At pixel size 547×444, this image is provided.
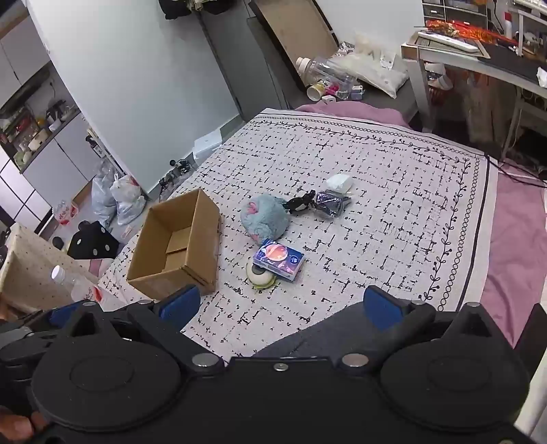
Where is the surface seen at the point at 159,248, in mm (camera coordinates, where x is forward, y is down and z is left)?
(542, 52, 281)

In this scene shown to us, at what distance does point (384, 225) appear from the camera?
426 millimetres

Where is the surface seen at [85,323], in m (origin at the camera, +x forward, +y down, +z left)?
(0.065, 0.034, 0.069)

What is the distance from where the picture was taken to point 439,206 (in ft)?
1.359

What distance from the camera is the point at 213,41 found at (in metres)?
1.347

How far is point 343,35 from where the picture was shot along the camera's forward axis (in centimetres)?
87.9

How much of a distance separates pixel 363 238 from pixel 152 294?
16.35 inches

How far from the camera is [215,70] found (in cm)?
150.6

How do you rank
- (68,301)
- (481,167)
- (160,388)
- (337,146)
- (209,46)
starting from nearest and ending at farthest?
1. (160,388)
2. (68,301)
3. (481,167)
4. (337,146)
5. (209,46)

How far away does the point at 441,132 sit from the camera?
76.8cm

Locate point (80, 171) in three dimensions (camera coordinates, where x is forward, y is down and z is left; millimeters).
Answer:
(1941, -546, 2021)

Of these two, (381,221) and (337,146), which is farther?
(337,146)

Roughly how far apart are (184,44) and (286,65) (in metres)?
0.964

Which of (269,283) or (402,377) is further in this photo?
(269,283)

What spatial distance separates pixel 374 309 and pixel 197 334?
38.7cm

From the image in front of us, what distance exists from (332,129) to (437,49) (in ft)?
1.179

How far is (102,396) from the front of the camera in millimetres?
34

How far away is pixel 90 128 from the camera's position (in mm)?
1261

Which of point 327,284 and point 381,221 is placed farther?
point 381,221

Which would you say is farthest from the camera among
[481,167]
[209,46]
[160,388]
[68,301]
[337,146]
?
[209,46]

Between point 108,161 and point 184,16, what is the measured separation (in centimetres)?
110.3

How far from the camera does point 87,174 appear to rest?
2.018 m

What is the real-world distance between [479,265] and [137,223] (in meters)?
1.687
